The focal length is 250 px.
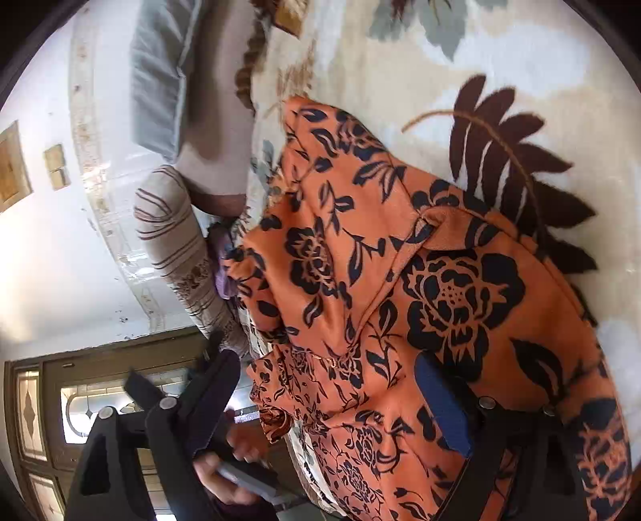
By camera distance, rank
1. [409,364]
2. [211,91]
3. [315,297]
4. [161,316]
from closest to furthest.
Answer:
[409,364] → [315,297] → [211,91] → [161,316]

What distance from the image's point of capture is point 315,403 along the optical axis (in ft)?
1.168

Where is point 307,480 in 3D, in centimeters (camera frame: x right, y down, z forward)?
(-5.7, 62.2, 59.1)

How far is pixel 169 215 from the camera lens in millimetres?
420

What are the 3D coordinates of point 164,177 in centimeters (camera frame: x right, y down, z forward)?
(-38.3, -25.0, 45.5)

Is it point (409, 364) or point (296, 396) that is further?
point (296, 396)

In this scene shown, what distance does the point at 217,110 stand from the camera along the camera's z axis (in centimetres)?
35.1

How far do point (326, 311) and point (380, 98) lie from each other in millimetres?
175

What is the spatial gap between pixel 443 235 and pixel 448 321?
44 mm

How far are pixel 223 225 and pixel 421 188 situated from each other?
2.070 ft

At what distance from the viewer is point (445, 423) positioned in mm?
77

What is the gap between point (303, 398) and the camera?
40.3 centimetres

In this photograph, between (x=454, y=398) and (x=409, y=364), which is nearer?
(x=454, y=398)

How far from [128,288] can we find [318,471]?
116.0 centimetres

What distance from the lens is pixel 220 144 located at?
41.8cm

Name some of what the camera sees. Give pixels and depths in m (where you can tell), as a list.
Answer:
- leaf-patterned bedspread (540, 52)
- orange floral garment (400, 261): 0.131 m

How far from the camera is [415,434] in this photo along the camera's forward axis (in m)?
0.121

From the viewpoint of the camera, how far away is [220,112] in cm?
35.9
